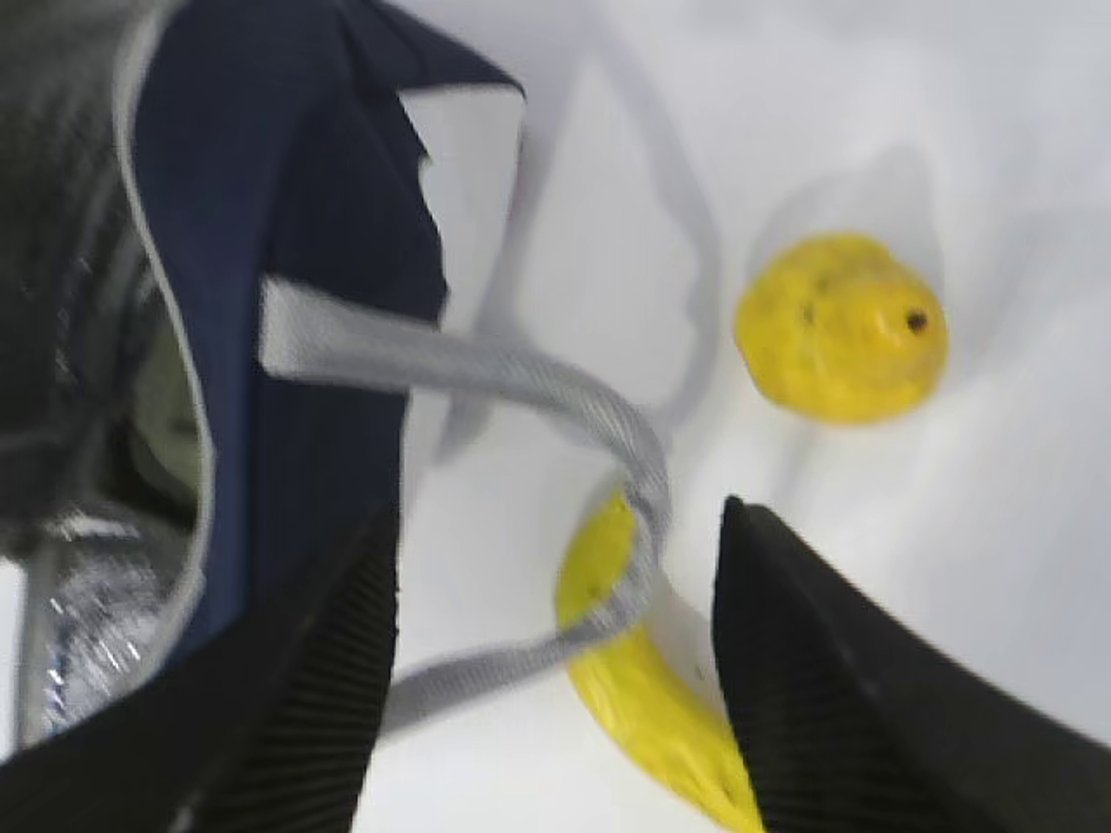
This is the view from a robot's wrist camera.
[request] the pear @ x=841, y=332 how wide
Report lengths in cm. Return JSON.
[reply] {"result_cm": 6.6}
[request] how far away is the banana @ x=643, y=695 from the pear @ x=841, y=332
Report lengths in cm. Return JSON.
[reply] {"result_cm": 14.7}
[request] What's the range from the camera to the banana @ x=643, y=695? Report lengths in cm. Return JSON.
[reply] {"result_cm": 31.0}
